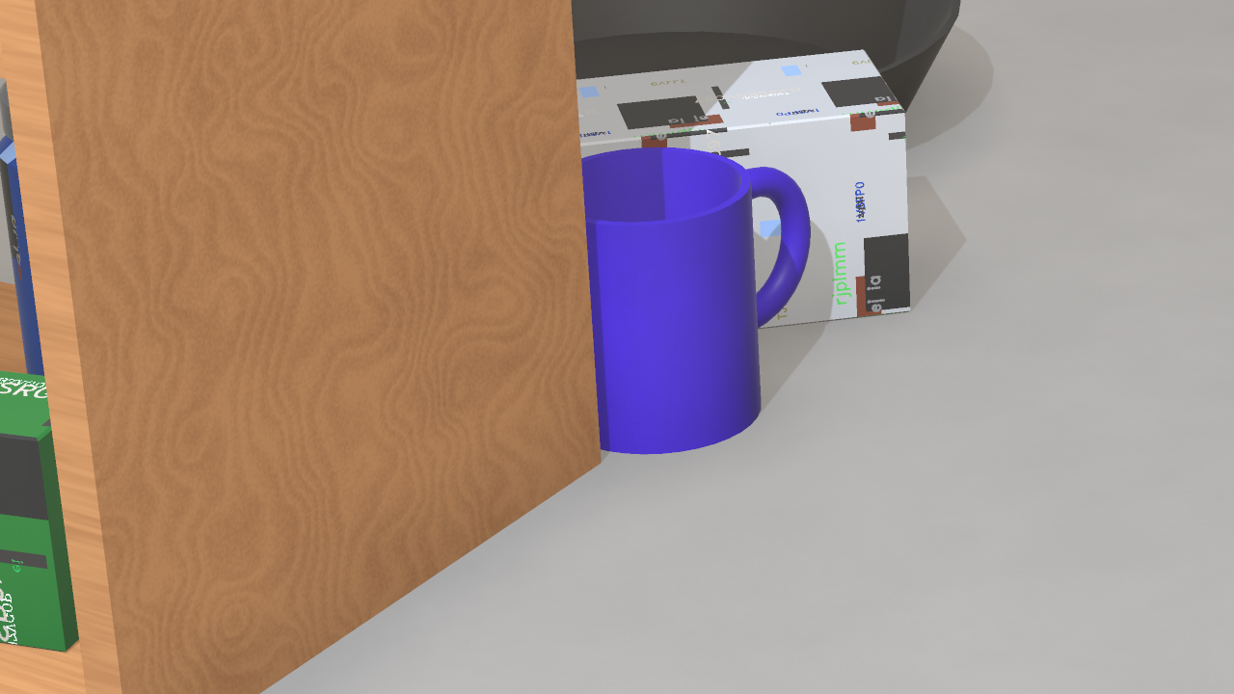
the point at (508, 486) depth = 1133mm
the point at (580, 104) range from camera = 1261mm
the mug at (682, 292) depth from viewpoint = 1157mm
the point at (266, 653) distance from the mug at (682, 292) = 192mm
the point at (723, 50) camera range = 1514mm
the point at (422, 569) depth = 1103mm
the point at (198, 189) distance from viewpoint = 984mm
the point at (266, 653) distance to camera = 1047mm
